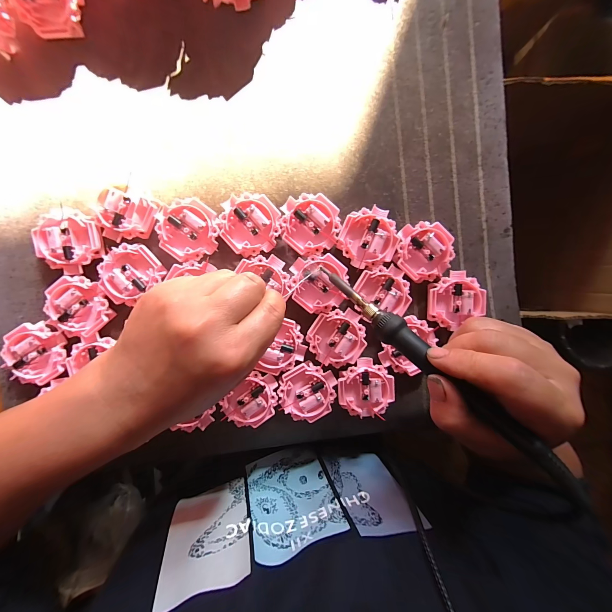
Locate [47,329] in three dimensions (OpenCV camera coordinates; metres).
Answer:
(-0.230, 0.021, 0.246)

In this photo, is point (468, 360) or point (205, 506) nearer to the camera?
point (468, 360)

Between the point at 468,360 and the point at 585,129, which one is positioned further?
the point at 585,129

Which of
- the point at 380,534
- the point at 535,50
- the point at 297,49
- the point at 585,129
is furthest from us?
the point at 535,50

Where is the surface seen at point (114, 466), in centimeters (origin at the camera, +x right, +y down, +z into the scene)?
(-58.1, 48.6, 84.0)

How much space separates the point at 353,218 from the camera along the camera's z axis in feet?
0.812

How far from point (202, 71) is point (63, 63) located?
0.118 m

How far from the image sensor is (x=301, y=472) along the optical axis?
0.975 feet

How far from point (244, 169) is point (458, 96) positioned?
20.9 centimetres

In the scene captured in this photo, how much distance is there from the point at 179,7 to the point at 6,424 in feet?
1.126

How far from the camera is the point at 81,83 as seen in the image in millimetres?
241

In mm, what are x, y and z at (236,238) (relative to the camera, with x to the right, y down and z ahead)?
(-63, -60, 250)

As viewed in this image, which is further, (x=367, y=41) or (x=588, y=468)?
(x=588, y=468)

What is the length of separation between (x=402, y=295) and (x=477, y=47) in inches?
9.35

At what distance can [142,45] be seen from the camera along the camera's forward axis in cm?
24.1

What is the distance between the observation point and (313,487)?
27.5cm

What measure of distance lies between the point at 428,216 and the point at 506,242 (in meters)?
0.083

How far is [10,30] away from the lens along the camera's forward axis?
0.719 feet

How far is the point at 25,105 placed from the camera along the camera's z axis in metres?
0.240

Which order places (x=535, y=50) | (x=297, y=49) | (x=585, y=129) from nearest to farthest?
(x=297, y=49) < (x=585, y=129) < (x=535, y=50)

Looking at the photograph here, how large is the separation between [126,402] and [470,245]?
30.6 cm

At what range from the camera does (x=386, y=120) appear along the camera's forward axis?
25.5 centimetres

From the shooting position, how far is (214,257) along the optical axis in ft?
0.845
